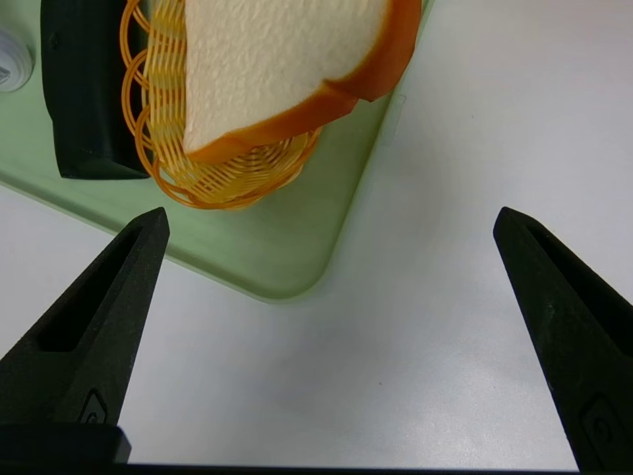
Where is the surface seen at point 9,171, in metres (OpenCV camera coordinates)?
(-0.229, -0.049, 0.305)

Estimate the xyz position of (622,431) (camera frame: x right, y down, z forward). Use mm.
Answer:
(49, 31, 71)

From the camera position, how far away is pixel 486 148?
240mm

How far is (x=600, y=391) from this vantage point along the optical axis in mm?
77

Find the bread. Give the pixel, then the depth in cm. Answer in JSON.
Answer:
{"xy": [277, 66], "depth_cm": 18.8}

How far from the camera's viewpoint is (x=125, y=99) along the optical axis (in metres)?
0.224

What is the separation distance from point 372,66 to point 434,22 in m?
0.116

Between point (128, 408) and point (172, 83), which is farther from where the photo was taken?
point (128, 408)

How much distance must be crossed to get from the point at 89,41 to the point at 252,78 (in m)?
0.128

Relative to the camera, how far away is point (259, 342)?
10.15 inches

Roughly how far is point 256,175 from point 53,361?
173 mm

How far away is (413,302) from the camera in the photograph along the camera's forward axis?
0.242 metres

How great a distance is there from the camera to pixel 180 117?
0.793 feet

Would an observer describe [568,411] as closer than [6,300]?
Yes

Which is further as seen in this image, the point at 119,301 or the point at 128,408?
the point at 128,408

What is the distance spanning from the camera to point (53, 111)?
26.0cm

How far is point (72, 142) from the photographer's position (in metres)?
0.251

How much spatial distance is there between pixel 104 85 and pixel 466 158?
0.214 m
